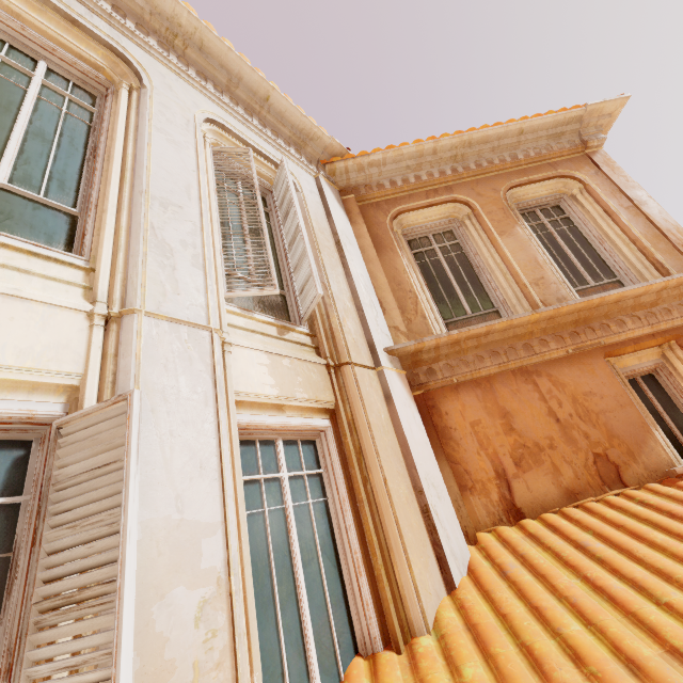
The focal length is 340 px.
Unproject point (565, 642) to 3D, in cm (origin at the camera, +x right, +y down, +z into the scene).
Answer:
(158, 213, 241)

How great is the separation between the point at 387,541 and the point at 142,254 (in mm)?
3195

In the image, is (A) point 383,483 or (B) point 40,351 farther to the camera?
(A) point 383,483

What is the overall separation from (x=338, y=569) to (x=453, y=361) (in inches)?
118

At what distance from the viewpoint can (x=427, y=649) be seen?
263 centimetres

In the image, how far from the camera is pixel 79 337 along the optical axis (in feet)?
7.09

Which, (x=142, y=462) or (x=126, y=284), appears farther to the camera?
(x=126, y=284)

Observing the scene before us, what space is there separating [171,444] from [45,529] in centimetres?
65

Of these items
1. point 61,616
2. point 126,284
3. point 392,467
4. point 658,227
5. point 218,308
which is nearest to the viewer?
point 61,616

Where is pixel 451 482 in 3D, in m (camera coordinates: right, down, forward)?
(1.34, 1.72, 4.15)

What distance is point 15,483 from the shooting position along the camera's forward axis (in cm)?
184

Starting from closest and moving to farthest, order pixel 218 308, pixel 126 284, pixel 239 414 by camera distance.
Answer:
pixel 126 284, pixel 239 414, pixel 218 308

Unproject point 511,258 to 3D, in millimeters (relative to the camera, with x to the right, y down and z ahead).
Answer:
(2839, -1379, 5695)

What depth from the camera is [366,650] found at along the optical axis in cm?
276

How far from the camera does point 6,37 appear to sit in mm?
3252

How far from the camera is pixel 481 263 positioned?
6.05 m

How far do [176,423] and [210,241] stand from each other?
1978 mm

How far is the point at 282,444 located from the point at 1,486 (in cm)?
188

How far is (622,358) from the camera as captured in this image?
5094mm

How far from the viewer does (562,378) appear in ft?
15.8

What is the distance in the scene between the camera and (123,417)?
180cm

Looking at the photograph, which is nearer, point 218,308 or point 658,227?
point 218,308

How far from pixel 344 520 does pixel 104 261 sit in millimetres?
2931
